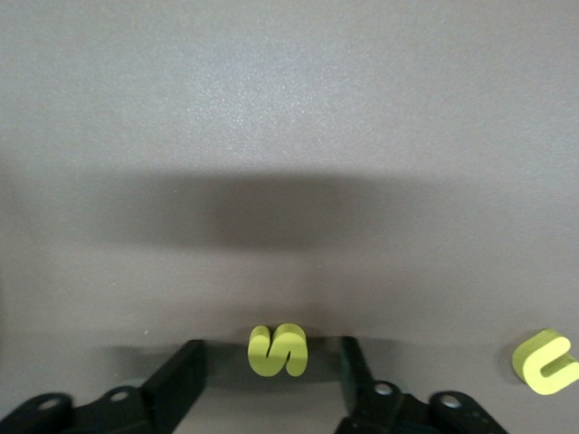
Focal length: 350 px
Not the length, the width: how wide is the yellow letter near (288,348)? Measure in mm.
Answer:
24 millimetres
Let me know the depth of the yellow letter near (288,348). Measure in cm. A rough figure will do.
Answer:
14 centimetres
